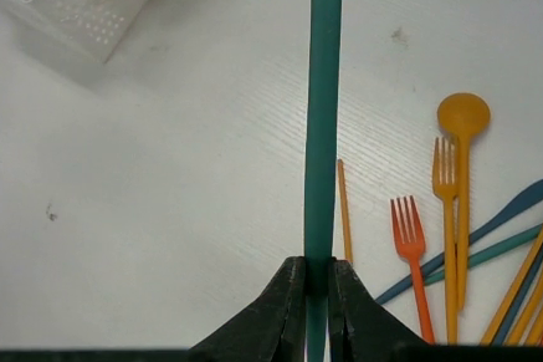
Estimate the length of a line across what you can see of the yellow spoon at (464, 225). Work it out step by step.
Actual size ≈ 16.9 cm
Edge pixels: (464, 93), (464, 305)
Size in pixels = 305 - 93 = 212 px
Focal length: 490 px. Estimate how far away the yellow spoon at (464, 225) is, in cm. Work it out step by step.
Depth = focal length · actual size / size in pixels = 490 · 16.9 / 212 = 39.1 cm
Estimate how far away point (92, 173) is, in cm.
45.3
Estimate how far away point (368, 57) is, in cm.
42.8
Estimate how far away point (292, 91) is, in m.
0.434
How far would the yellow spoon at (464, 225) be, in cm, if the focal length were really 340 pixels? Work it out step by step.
Depth = focal length · actual size / size in pixels = 340 · 16.9 / 212 = 27.1 cm
